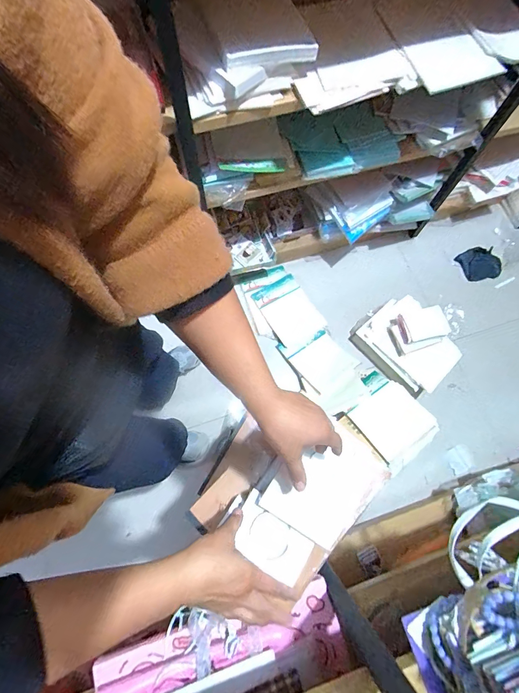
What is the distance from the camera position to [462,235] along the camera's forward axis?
54.25 inches

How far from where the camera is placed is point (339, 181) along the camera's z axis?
1.167 metres

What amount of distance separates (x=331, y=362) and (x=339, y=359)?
2.9 centimetres

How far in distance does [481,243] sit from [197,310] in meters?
1.452

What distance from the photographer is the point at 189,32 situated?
652mm

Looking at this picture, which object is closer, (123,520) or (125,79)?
(125,79)

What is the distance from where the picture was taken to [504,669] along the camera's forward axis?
13.93 inches

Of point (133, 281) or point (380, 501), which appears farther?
point (380, 501)

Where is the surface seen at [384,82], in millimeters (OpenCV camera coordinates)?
(262, -553, 713)

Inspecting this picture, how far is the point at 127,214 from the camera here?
248mm

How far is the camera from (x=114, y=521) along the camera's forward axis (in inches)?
40.47

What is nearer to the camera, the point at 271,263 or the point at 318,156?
the point at 318,156

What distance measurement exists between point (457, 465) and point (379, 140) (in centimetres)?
104.1

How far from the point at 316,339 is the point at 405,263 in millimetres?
487

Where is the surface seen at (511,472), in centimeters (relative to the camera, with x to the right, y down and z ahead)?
(75.2, 37.5, 101.5)

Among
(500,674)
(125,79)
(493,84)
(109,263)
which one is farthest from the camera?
(493,84)

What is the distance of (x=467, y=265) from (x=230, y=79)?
113.3 cm

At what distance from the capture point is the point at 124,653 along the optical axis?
612 mm

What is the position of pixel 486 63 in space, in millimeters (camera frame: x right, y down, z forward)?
(509, -632, 761)

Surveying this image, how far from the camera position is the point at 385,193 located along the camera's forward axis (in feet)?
3.746

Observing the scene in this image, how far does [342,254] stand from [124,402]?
3.694 ft

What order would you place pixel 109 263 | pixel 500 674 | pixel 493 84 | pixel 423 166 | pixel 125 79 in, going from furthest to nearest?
1. pixel 423 166
2. pixel 493 84
3. pixel 500 674
4. pixel 109 263
5. pixel 125 79

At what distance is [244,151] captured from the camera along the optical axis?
2.774ft
